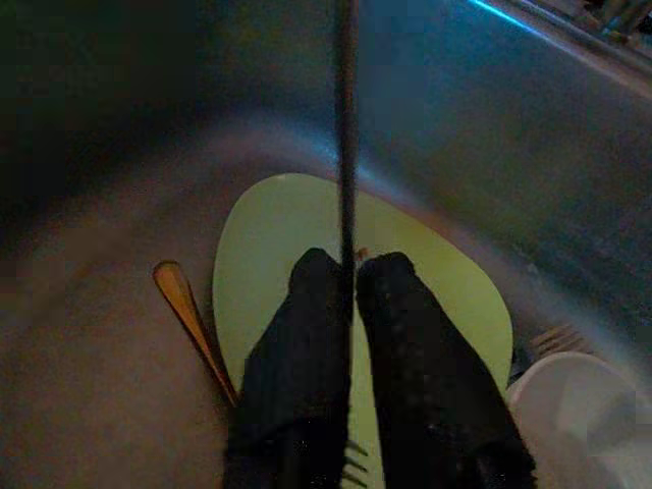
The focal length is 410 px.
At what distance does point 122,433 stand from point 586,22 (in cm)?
36.9

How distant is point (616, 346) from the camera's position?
1.000 feet

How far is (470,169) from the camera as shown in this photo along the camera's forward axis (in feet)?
1.03

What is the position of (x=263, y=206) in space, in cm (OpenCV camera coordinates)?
(-4.5, -2.4, 30.0)

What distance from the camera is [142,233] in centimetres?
27.1

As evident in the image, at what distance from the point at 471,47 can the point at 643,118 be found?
0.376 feet

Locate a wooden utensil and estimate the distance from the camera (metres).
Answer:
(187, 315), 0.245 metres

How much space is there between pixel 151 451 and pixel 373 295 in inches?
7.20

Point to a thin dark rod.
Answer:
(347, 121)

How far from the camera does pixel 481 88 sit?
0.910ft

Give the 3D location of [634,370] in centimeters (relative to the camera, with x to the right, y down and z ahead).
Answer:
(22.6, 9.6, 29.5)

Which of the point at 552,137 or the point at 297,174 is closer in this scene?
the point at 552,137

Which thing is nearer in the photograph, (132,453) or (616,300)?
(132,453)

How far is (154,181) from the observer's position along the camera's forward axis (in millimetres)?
284

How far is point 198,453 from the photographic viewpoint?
0.688 ft

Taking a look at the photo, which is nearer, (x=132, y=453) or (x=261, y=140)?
(x=132, y=453)

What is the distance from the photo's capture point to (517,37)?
10.11 inches

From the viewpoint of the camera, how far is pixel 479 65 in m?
0.27

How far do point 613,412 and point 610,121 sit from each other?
0.19 metres
